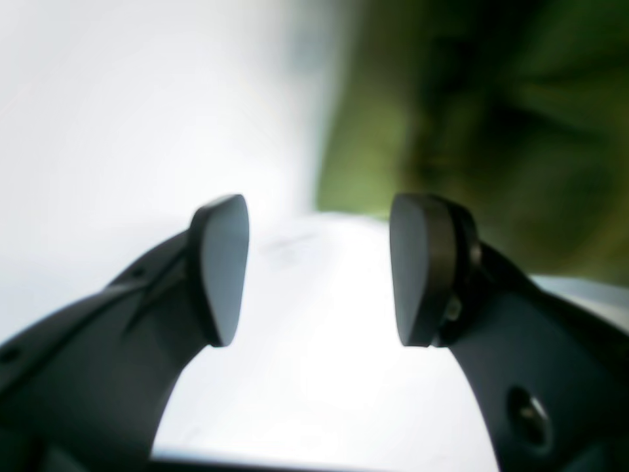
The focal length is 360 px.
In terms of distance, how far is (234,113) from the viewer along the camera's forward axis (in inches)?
6.07

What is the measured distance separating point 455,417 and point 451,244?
111mm

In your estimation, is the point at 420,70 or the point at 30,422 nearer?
the point at 30,422

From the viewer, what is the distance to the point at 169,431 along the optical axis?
17.0 centimetres

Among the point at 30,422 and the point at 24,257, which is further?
the point at 24,257

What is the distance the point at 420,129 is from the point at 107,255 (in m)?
0.150

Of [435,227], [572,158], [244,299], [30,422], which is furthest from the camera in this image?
[244,299]

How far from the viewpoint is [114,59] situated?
0.159m

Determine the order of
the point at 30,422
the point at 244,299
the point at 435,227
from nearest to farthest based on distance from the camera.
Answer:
the point at 30,422 → the point at 435,227 → the point at 244,299

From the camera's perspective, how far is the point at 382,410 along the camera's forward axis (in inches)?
6.10

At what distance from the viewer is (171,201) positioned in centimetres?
16.1

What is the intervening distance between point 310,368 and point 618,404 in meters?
0.124

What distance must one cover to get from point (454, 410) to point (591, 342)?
0.371 ft

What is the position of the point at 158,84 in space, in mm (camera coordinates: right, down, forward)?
(-67, -65, 157)

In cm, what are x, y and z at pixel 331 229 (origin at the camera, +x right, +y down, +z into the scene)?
(0.7, -0.3, 15.3)

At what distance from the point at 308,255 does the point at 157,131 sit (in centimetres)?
8.6

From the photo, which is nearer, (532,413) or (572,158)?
(532,413)

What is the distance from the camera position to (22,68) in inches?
6.52

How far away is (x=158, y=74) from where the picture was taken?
0.157 metres

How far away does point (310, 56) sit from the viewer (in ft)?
0.485

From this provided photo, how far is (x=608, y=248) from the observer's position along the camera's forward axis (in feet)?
0.426

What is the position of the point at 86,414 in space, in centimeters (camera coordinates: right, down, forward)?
(-3.8, 3.0, 6.1)

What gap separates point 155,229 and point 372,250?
0.098 m
